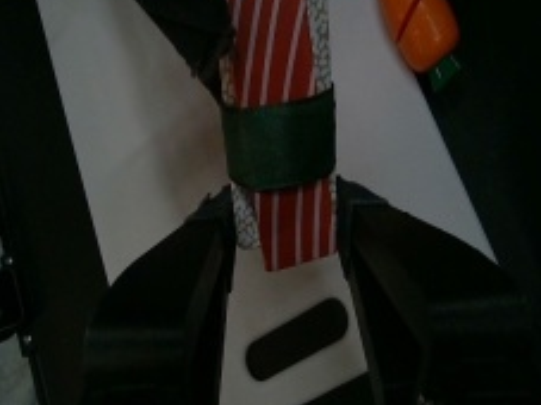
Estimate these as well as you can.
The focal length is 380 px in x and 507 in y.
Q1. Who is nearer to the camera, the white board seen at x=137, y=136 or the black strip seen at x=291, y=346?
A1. The black strip is in front.

